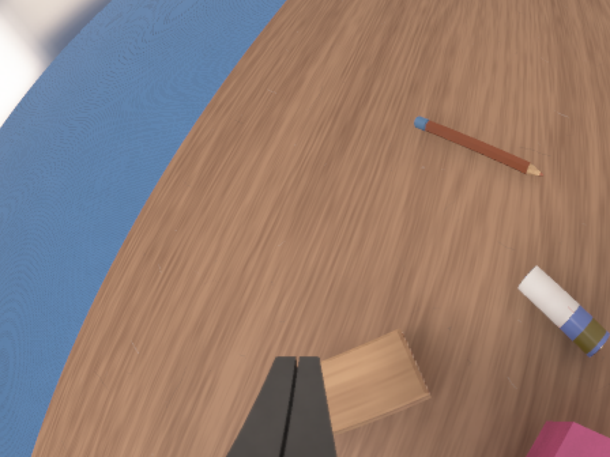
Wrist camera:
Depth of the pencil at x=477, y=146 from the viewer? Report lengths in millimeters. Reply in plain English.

200 millimeters from the camera.

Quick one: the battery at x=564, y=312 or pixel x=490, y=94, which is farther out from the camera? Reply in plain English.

Pixel x=490, y=94 is further.

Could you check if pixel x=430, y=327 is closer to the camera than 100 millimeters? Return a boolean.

False

